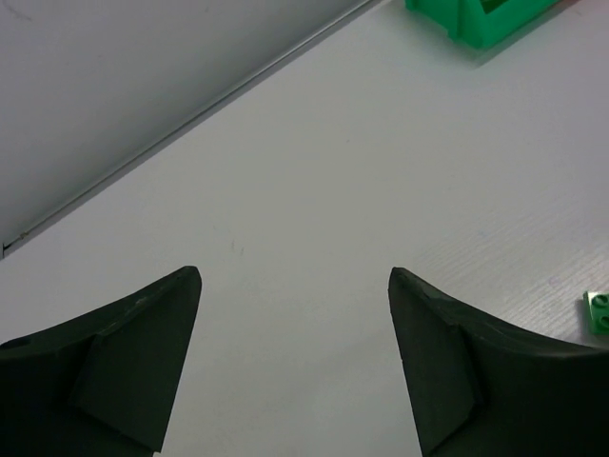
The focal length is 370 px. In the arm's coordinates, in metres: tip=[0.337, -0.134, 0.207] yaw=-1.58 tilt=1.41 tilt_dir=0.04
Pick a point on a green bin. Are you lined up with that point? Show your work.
Green bin: pixel (479, 23)
Spot straight below the gripper: (377, 364)
Gap right in the picture ≈ 0.151 m
Gap up in the picture ≈ 0.334 m
Picture right, in the arm's axes = (cos(yaw), sin(yaw)) = (cos(-1.58), sin(-1.58)) = (-0.009, -1.000)
Picture up, in the arm's axes = (-sin(yaw), cos(yaw)) = (1.000, -0.009)
Move = gap right × picture right + gap up × picture up = 0.151 × (-0.009, -1.000) + 0.334 × (1.000, -0.009) = (0.333, -0.154) m
Target = tip + move = (0.337, -0.134) + (0.333, -0.154) = (0.670, -0.288) m
Distance to move = √(0.333² + (-0.154)²) = 0.367 m
Lined up (within 0.02 m)? 0.367 ≥ 0.02, so no
